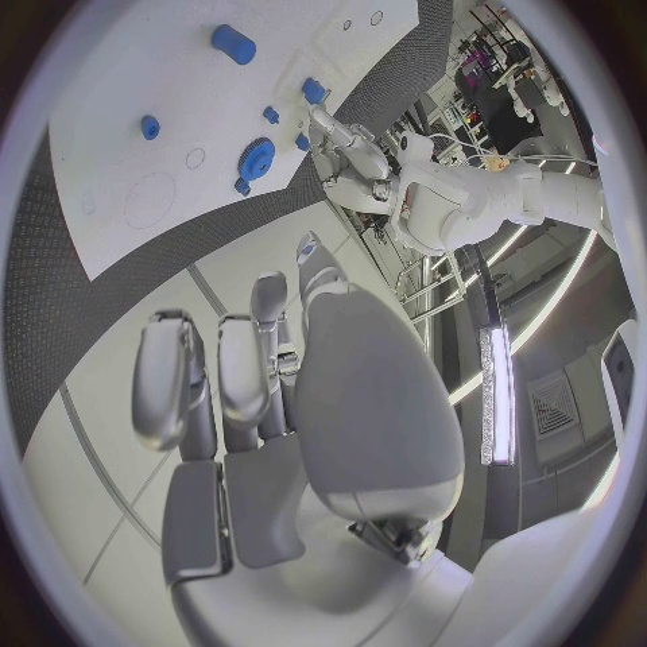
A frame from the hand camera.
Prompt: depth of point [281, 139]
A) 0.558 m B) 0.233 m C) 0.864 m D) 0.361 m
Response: B

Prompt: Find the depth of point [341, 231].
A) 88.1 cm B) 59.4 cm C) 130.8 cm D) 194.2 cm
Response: C

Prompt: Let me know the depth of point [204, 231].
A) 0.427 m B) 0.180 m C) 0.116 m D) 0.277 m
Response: D

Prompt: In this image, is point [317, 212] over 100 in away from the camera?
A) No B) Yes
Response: A

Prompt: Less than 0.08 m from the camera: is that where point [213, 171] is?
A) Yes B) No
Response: B

